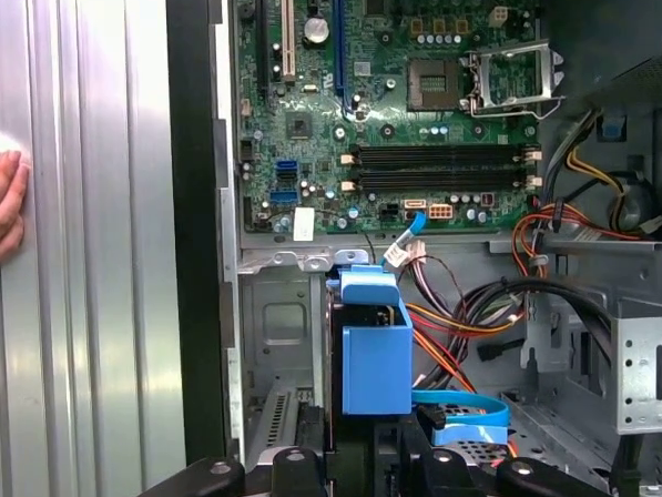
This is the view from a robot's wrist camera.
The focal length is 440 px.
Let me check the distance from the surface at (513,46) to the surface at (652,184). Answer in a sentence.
The actual distance between the surface at (513,46) and the surface at (652,184) is close to 17.2 cm.
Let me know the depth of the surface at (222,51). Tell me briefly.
The surface at (222,51) is at a depth of 20.6 cm.
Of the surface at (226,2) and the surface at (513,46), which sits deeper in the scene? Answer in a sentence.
In terms of distance to the camera, between the surface at (226,2) and the surface at (513,46) the larger belongs to the surface at (513,46).
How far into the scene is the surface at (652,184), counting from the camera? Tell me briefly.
The scene depth at the surface at (652,184) is 37.2 cm.
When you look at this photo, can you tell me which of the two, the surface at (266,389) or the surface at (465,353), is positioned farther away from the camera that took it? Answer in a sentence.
Ranking the surface at (266,389) and the surface at (465,353) by depth, the farther comes out as the surface at (266,389).
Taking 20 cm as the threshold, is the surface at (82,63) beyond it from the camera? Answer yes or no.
yes
